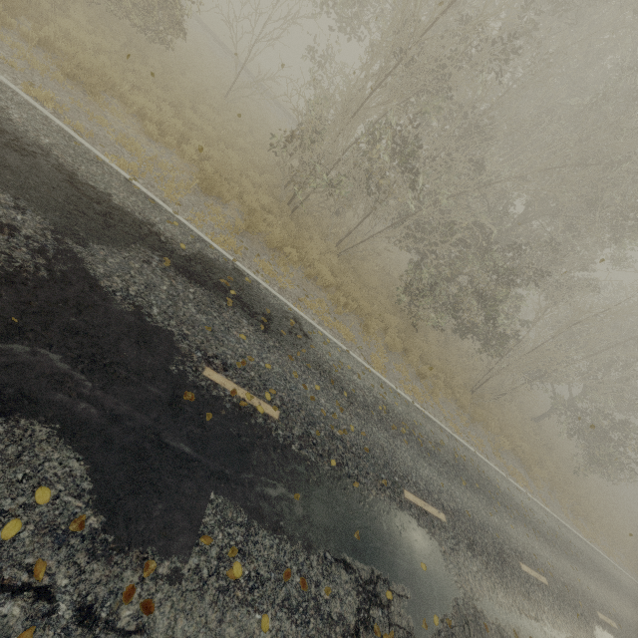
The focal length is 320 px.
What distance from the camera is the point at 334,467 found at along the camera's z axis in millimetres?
5793

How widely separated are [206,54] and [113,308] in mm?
23257

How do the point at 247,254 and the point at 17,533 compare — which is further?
the point at 247,254

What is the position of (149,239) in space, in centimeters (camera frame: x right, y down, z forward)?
(-320, -149, 601)

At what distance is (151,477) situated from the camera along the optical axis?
3.62 metres

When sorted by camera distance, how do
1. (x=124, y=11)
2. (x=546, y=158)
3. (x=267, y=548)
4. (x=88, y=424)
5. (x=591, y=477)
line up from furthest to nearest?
(x=591, y=477) > (x=546, y=158) > (x=124, y=11) > (x=267, y=548) > (x=88, y=424)

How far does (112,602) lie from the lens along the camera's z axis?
284cm

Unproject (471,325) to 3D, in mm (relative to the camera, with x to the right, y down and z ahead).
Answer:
(7856, 335, 16484)

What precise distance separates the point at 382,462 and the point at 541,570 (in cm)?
704

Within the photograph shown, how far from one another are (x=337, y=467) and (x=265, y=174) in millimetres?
11883

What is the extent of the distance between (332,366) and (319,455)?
2.65 m

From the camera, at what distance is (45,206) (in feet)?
15.7

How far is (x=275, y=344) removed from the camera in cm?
682

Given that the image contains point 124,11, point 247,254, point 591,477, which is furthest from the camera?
point 591,477

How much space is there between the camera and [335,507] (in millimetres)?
5242

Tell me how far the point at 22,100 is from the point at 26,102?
0.06 meters

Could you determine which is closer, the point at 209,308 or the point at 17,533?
the point at 17,533

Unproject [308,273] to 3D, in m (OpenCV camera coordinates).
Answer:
(-0.35, -1.52, 10.70)

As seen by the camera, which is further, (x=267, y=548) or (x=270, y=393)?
(x=270, y=393)

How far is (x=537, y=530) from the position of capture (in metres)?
11.1

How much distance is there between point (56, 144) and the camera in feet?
19.2

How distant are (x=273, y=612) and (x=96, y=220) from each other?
620 centimetres

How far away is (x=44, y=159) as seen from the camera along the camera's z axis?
5.39m
